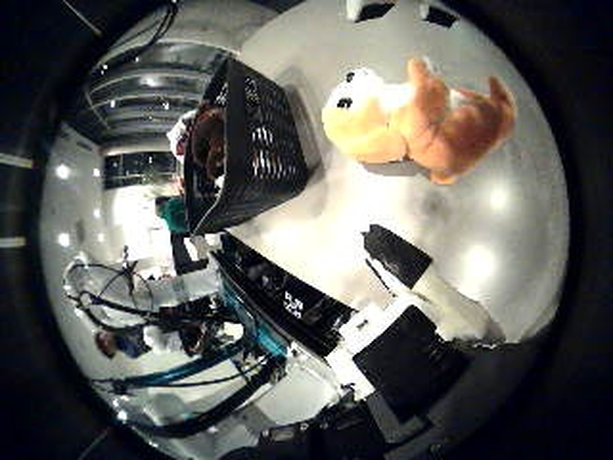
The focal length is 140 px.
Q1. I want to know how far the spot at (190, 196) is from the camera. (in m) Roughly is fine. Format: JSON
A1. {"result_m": 0.36}

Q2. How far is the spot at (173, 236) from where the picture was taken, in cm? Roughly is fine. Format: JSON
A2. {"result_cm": 98}

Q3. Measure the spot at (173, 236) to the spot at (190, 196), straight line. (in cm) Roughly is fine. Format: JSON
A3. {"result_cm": 102}

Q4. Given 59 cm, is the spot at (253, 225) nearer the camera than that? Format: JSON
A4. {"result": true}

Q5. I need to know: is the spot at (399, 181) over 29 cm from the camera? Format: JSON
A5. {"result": false}

